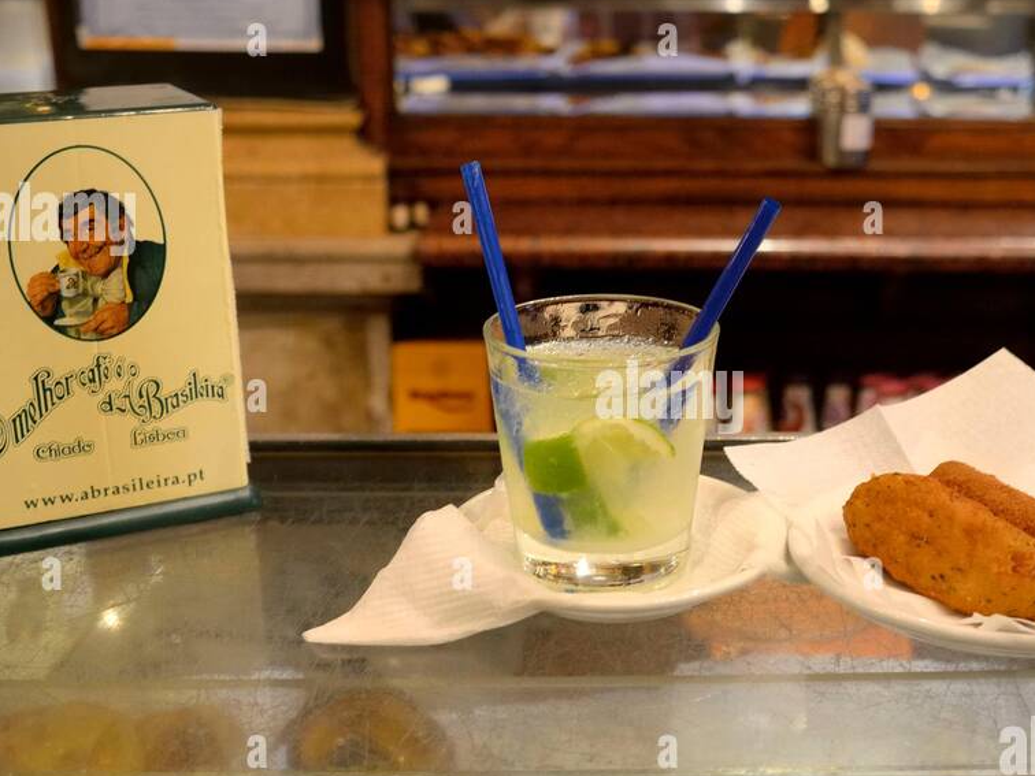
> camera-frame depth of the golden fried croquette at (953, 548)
73.8 cm
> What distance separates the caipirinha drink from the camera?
73.2 cm
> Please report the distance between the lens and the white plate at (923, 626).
72.4 cm
